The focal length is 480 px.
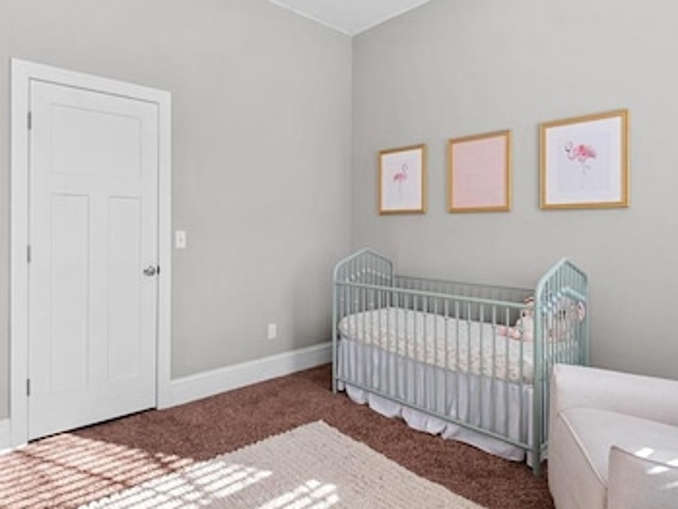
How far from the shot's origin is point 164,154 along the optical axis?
9.02ft

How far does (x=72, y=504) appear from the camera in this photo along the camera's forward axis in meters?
1.90

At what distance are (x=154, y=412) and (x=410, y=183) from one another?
7.57 feet

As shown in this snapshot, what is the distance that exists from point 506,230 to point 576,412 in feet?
4.88

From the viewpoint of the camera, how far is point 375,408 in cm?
305

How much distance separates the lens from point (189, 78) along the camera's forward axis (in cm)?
284

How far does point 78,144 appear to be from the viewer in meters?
2.37

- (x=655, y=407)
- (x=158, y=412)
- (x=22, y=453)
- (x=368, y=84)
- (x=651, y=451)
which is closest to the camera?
(x=651, y=451)

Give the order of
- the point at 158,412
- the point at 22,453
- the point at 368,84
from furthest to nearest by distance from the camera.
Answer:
1. the point at 368,84
2. the point at 158,412
3. the point at 22,453

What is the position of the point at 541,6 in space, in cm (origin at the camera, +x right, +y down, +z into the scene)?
(116, -148, 287)

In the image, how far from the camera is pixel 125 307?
8.77 ft

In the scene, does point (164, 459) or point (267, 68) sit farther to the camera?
point (267, 68)

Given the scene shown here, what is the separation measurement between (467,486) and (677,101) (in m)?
2.06

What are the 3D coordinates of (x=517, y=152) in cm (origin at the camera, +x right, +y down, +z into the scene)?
(106, -65, 306)

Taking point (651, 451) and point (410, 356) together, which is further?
point (410, 356)

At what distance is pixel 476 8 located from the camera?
10.3ft

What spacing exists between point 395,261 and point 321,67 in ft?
5.37

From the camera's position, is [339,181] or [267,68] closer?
[267,68]

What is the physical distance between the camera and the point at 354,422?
9.37 ft

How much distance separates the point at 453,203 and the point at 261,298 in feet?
4.87

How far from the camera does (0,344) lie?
2197 millimetres

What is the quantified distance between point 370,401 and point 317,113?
2.13 meters

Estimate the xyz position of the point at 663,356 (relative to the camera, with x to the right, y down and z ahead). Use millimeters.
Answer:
(1546, 469, 2666)
